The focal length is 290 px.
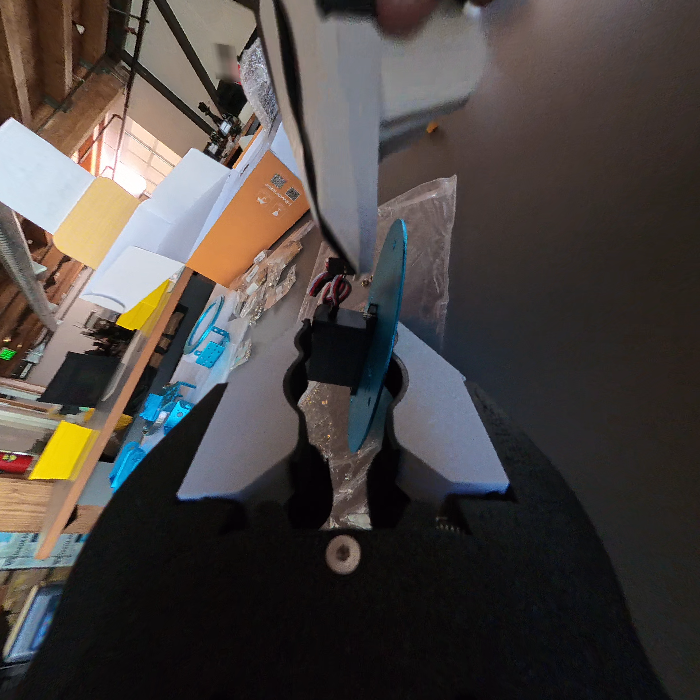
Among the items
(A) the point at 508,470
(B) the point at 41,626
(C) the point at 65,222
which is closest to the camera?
(A) the point at 508,470

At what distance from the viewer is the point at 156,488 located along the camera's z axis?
0.064m

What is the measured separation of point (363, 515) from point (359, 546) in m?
0.123

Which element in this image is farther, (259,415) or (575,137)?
(575,137)

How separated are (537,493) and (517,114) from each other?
0.257m

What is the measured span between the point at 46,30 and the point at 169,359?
21.790 ft

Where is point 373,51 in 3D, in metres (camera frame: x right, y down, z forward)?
(0.006, -0.075, 0.074)

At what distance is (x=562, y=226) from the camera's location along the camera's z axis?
0.493 feet

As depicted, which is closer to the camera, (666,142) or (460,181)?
(666,142)

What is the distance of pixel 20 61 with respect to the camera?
3801 millimetres

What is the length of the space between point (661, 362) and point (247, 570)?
0.466ft

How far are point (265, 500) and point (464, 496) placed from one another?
4.3 centimetres

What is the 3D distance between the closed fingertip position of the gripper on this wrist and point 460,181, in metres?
0.156

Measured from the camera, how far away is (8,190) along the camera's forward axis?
883mm

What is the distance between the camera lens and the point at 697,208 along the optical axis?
11.5 cm

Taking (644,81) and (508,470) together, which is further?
(644,81)

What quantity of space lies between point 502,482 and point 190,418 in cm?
8.0

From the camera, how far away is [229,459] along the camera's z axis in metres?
0.070

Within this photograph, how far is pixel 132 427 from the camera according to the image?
111.3 centimetres

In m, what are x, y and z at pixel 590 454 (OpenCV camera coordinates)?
(0.087, 0.038, 0.107)

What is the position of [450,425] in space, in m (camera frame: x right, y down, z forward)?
(0.027, 0.020, 0.079)

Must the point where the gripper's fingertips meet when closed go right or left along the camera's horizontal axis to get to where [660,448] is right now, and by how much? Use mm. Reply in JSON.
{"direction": "right", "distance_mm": 101}

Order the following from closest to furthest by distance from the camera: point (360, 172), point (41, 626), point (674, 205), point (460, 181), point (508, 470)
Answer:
1. point (508, 470)
2. point (360, 172)
3. point (674, 205)
4. point (460, 181)
5. point (41, 626)

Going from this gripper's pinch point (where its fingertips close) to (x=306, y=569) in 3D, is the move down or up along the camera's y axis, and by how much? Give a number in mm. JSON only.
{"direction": "down", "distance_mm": 50}

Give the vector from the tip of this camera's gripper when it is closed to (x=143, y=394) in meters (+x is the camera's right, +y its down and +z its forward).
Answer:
(-0.829, 0.194, 1.028)

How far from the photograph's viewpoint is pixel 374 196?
0.094 metres

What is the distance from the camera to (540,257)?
0.498 feet
